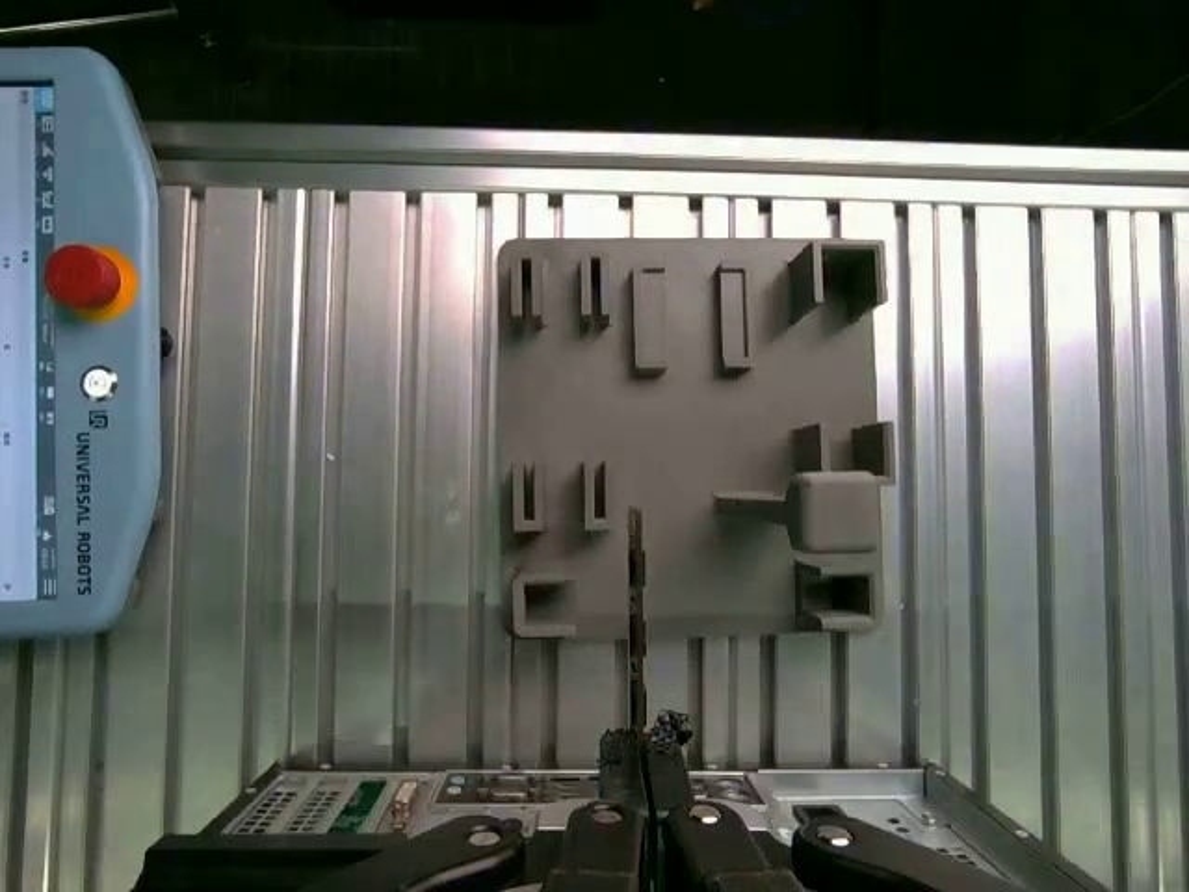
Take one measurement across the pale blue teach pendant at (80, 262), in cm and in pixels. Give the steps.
Physical size ≈ 29.2 cm
Opposite edges: (80, 49), (80, 634)
Size in the image = 634 - 49 = 585 px
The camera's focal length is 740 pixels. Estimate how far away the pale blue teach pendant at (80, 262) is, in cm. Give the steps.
Distance = focal length × physical size / size in the image = 740 × 29.2 / 585 = 36.9 cm
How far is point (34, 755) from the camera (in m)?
0.38
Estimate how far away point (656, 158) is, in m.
0.41
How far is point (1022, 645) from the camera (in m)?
0.41
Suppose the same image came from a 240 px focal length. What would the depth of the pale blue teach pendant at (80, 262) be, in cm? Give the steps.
Distance = focal length × physical size / size in the image = 240 × 29.2 / 585 = 12.0 cm
